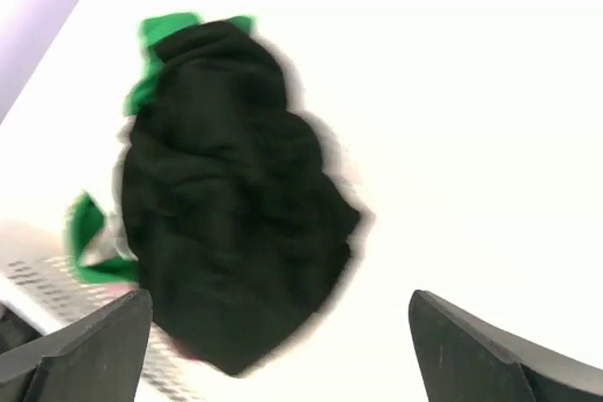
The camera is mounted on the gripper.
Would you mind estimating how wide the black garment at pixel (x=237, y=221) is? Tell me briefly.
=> Roughly 16.1 cm.
